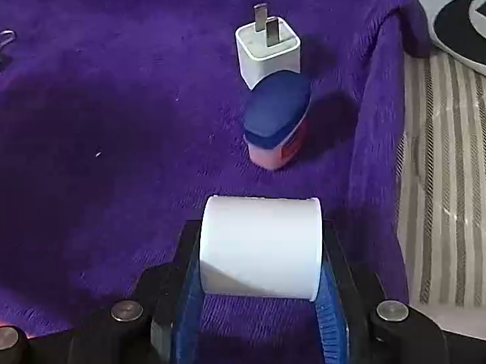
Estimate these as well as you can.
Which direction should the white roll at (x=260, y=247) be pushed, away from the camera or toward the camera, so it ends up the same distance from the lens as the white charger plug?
away from the camera
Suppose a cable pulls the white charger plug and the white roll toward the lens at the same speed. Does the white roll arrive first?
yes
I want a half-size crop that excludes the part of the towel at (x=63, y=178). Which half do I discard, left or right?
left
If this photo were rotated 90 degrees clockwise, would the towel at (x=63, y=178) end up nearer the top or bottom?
top
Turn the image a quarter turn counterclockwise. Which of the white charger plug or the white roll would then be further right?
the white roll
